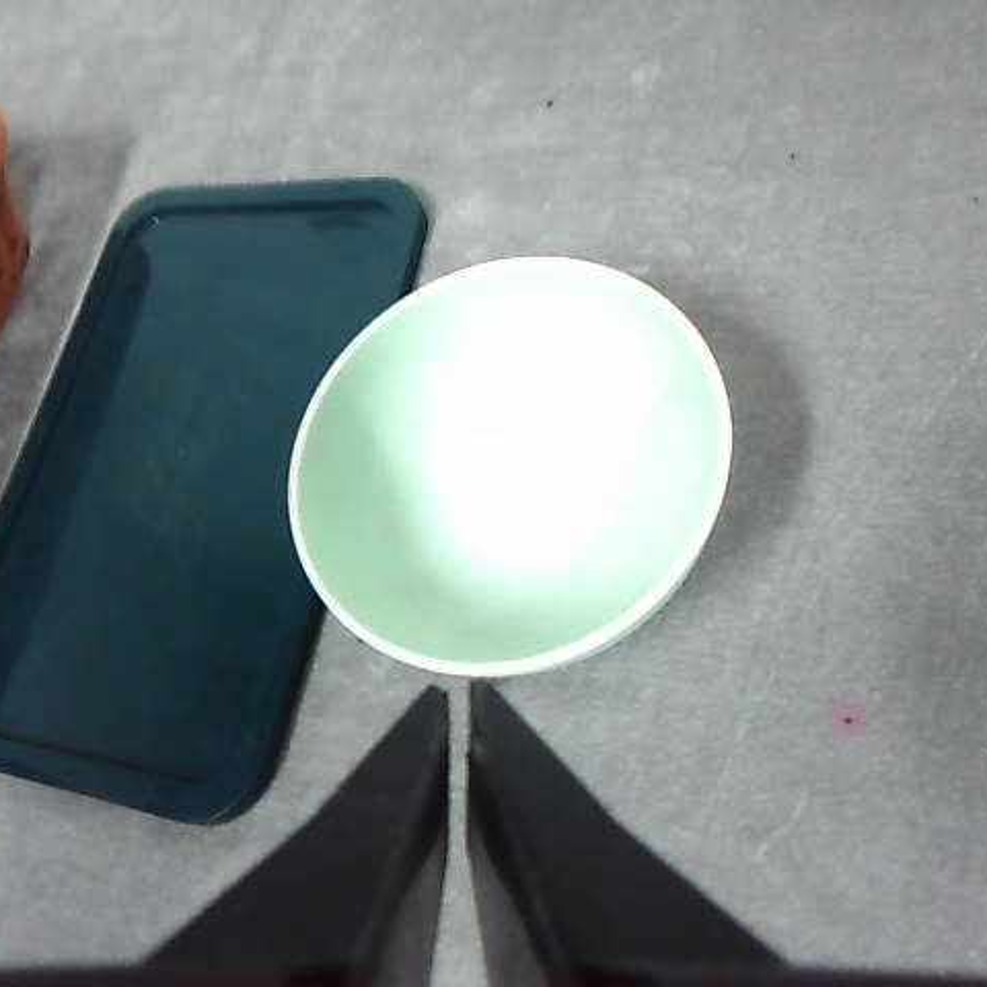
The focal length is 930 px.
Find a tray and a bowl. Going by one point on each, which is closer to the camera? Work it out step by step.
Tray: pixel (173, 484), depth ≈ 37.9 cm
Bowl: pixel (510, 463), depth ≈ 34.1 cm
Comparison: 34.1 < 37.9
Answer: bowl
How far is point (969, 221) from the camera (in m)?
0.316
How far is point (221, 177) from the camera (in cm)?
44.9
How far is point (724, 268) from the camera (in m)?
0.341
